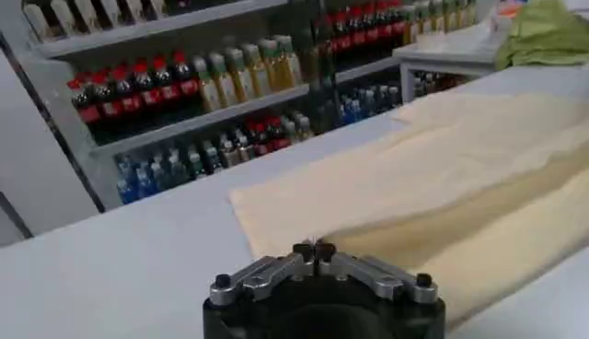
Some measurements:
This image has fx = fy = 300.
[request] camera to the spot at column 227, row 148 distance pls
Tell me briefly.
[reply] 129 centimeters or so.
[request] What's the camera's distance to the spot at column 420, row 121? Tell me briefly.
[reply] 53 centimeters or so.
[request] Could you tell me how far apart the spot at column 564, row 124 and the spot at column 296, row 88 really are? Tell me briefly.
[reply] About 99 centimeters, straight-line.
[request] For the spot at column 296, row 88 and the spot at column 52, row 261, which is farther from the camera? Answer in a sentence.
[reply] The spot at column 296, row 88 is farther.
[request] Find the distance between the spot at column 52, row 261 and the spot at column 420, row 121. Tell me briefly.
[reply] Somewhere around 59 centimeters.
[request] Between the spot at column 227, row 148 and the spot at column 321, row 183, how far is it? Tell me briefly.
[reply] 94 centimeters or so.
